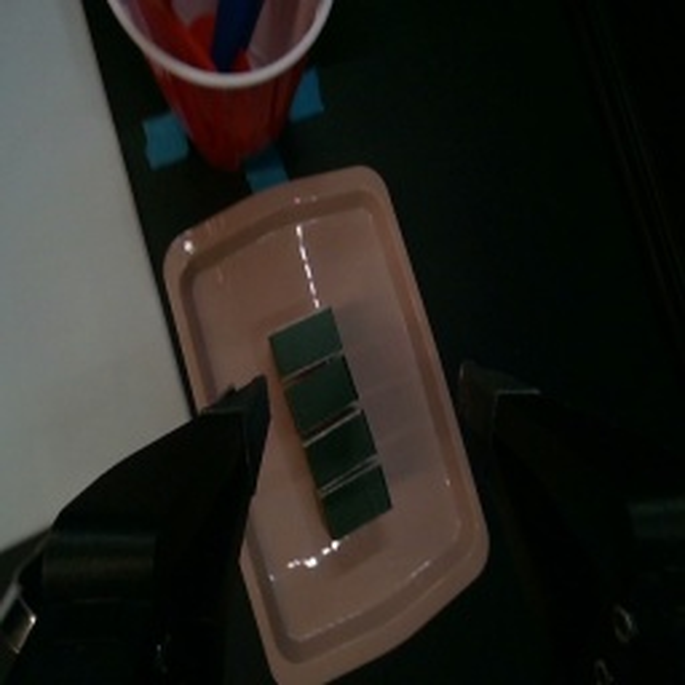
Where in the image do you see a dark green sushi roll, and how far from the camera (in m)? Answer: 327,421, 0.25 meters
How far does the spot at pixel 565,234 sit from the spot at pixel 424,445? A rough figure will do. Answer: about 0.17 meters
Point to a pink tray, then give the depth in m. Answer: 239,298, 0.27 meters
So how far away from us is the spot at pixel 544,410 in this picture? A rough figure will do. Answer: about 0.10 meters
